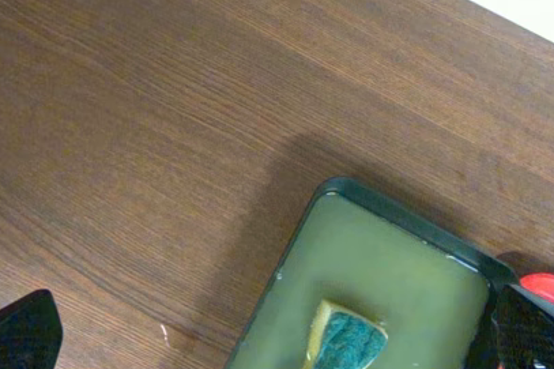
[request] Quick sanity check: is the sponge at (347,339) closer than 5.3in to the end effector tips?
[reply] No
